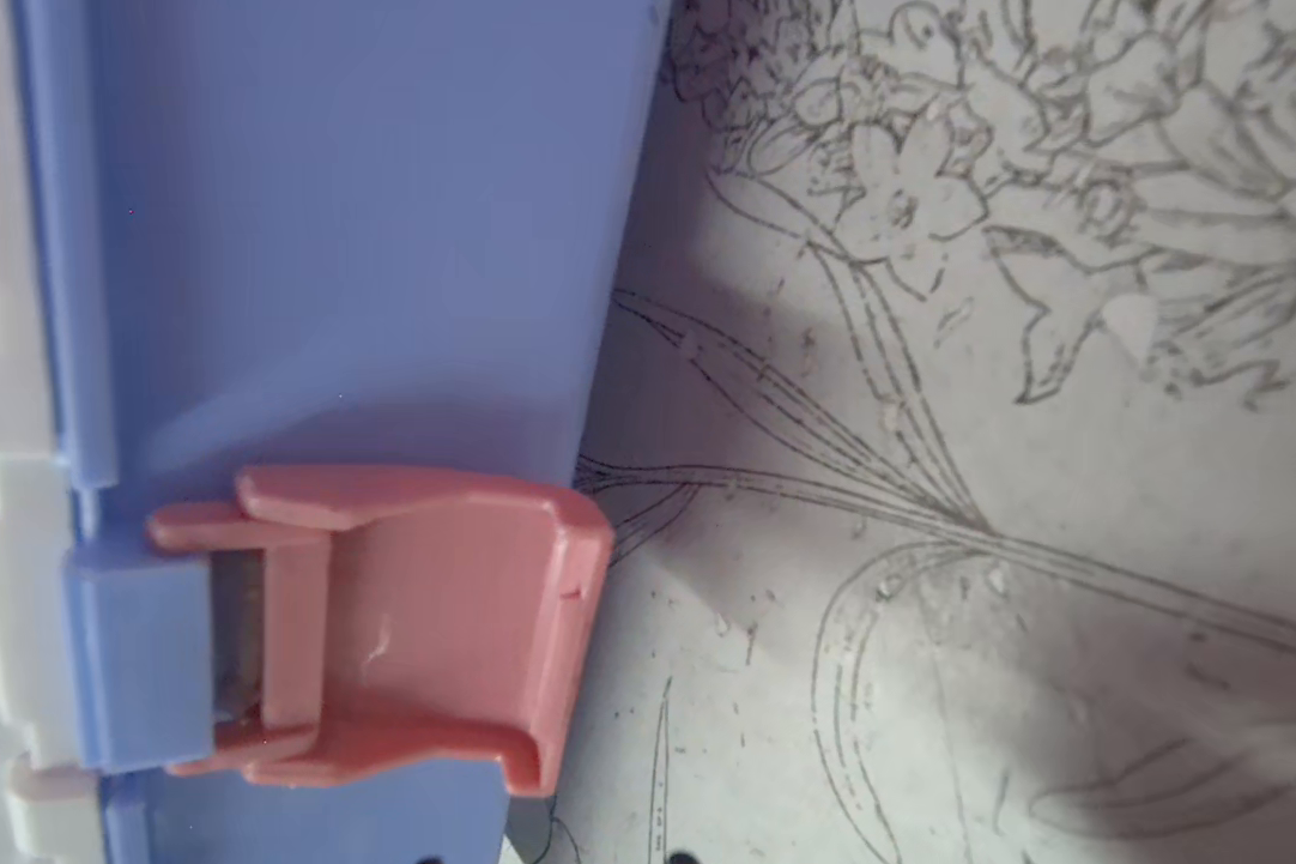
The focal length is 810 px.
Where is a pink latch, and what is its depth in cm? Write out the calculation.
Pixel: (429, 587)
Edge pixels: (369, 774), (382, 466)
Apparent size = √((382 − 369)² + (774 − 466)²) = 308 px
Physical size ≈ 4.3 cm
Distance from the camera = focal length × physical size ÷ apparent size = 810 × 4.3 ÷ 308 = 11.3 cm
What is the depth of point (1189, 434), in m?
0.083
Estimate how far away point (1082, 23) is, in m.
0.088
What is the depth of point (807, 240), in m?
0.121
